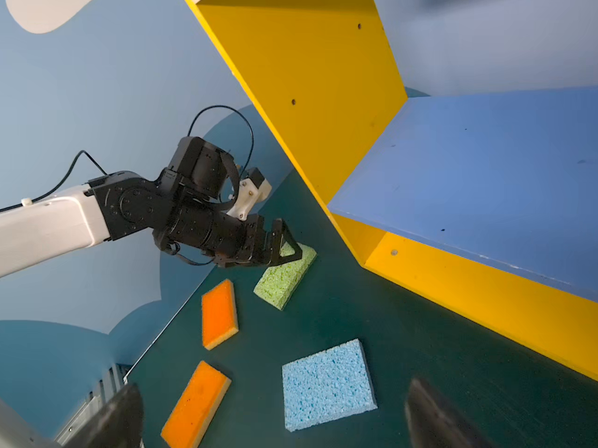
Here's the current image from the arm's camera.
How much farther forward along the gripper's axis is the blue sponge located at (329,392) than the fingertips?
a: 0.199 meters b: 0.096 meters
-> a
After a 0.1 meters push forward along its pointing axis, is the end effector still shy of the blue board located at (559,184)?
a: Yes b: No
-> a
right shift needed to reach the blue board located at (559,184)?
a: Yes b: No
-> a
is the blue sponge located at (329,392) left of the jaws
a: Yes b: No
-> b
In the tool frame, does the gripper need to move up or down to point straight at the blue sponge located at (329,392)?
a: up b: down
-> b
